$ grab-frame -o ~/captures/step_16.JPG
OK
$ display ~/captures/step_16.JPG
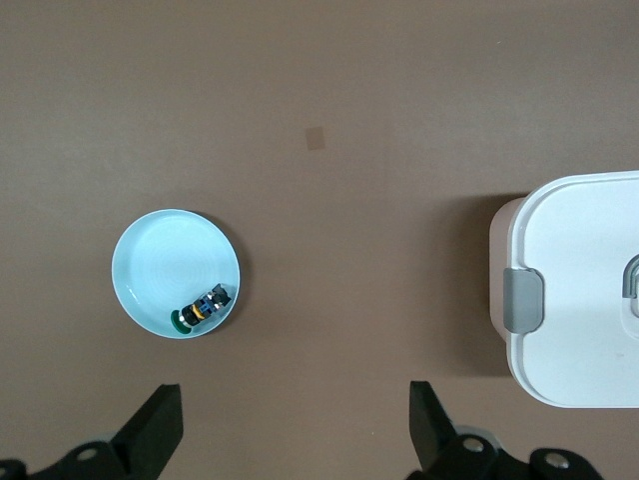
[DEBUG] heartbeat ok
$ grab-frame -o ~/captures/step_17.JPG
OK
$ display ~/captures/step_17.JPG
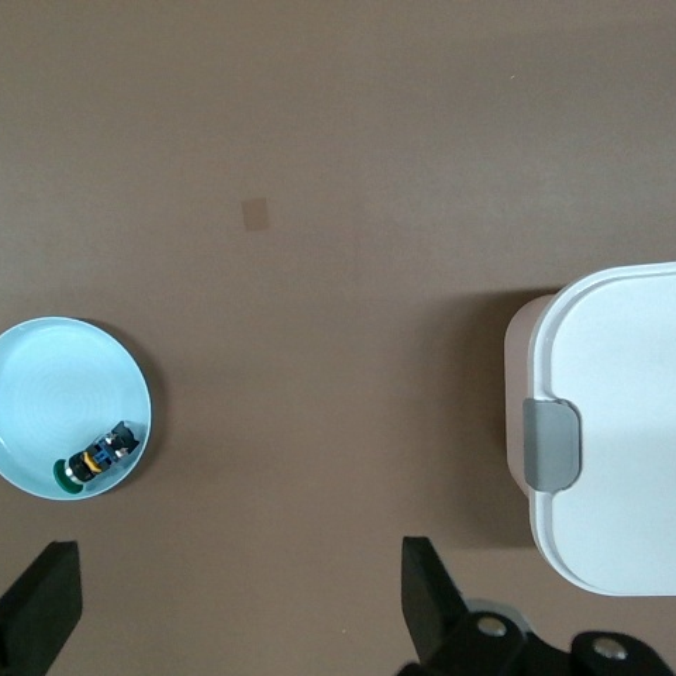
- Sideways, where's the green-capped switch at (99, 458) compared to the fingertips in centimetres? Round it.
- Maybe 16 centimetres to the left.
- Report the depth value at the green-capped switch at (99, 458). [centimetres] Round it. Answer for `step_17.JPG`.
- Roughly 52 centimetres from the viewpoint.
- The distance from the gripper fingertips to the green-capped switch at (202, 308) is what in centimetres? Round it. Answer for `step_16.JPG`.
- That's about 39 centimetres.
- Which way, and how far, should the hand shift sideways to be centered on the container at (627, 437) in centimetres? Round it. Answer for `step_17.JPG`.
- It comes to 25 centimetres to the right.
